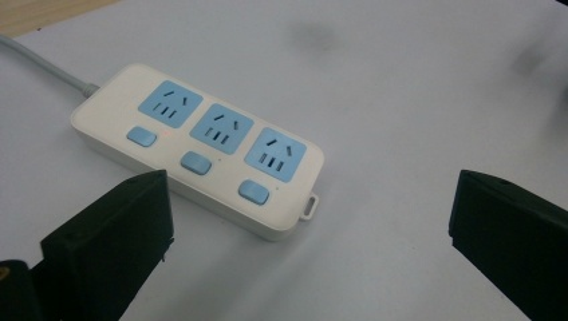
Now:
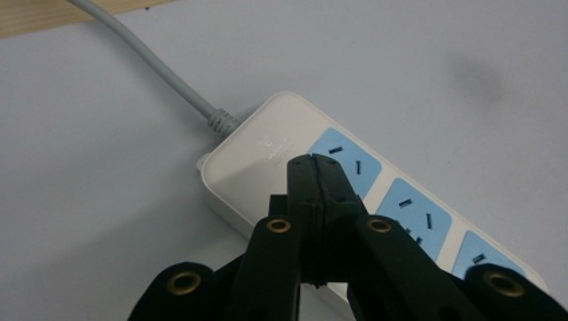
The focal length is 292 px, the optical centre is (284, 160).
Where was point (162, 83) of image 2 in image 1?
[54, 78]
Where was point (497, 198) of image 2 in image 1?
[321, 114]
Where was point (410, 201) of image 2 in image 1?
[223, 116]
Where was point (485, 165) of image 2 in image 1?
[314, 94]
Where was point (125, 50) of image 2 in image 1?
[23, 60]
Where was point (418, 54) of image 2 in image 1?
[263, 27]
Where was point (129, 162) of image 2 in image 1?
[32, 131]
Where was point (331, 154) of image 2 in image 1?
[165, 96]
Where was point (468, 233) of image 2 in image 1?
[265, 128]
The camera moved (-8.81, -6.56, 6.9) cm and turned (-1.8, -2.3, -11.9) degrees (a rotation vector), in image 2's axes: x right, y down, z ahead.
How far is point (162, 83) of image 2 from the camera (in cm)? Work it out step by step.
Match in image 1: (54, 78)
Lens distortion: small
Without the rotation = (54, 78) rotated by (1.8, 2.3, 11.9) degrees = (92, 27)
Disparity in x = 92 − 162 = -70 px
Pixels from centre = 92 − 284 = -192 px
Depth = (focal length × move right − pixels from centre × move ahead) ÷ disparity = (292 × (-8.81) − (-192) × 6.9) ÷ (-70) = (-2572.52 − (-1324.8)) ÷ (-70) = -1247.72 ÷ (-70) = 17.8 cm
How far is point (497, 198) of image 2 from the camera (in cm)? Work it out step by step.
Match in image 1: (321, 114)
Lens distortion: small
Without the rotation = (321, 114) rotated by (1.8, 2.3, 11.9) degrees = (343, 114)
Disparity in x = 343 − 497 = -154 px
Pixels from centre = 343 − 284 = 59 px
Depth = (focal length × move right − pixels from centre × move ahead) ÷ disparity = (292 × (-8.81) − 59 × 6.9) ÷ (-154) = (-2572.52 − 407.1) ÷ (-154) = -2979.62 ÷ (-154) = 19.3 cm
